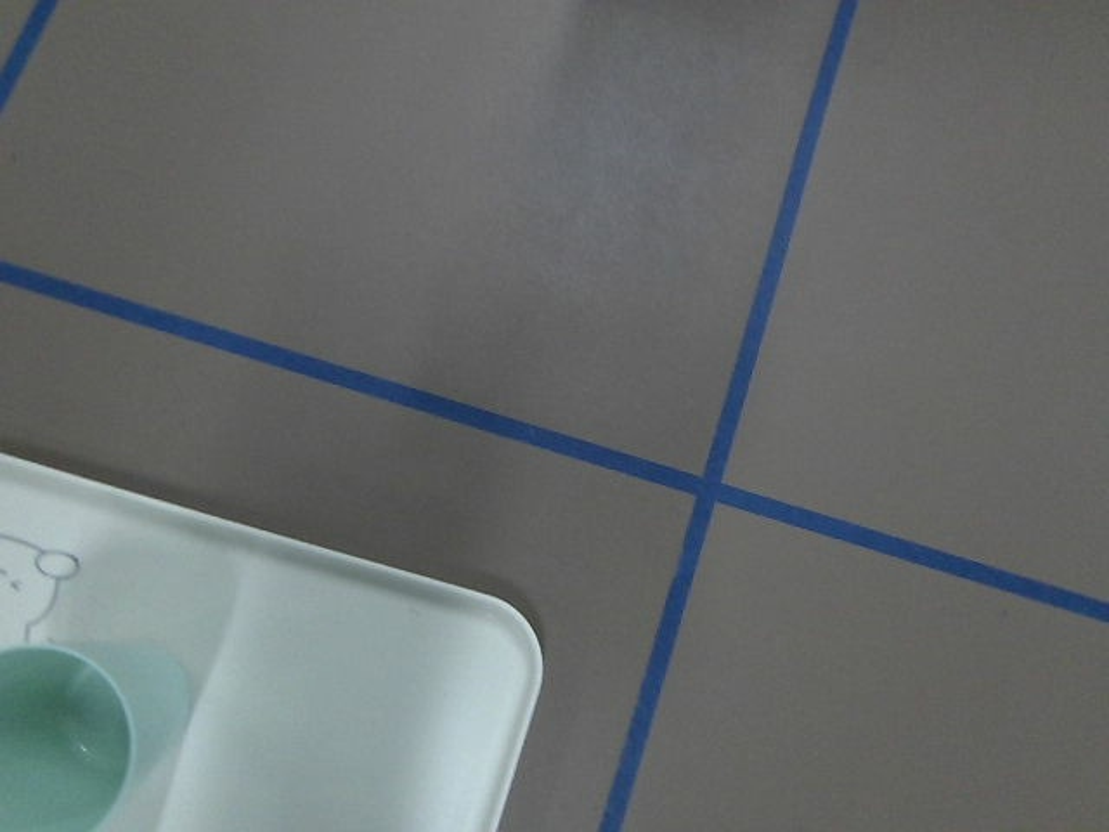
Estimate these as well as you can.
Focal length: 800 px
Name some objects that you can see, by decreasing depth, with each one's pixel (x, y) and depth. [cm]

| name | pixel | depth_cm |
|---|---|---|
| white tray | [337, 692] | 36.7 |
| light green cup | [80, 725] | 35.4 |

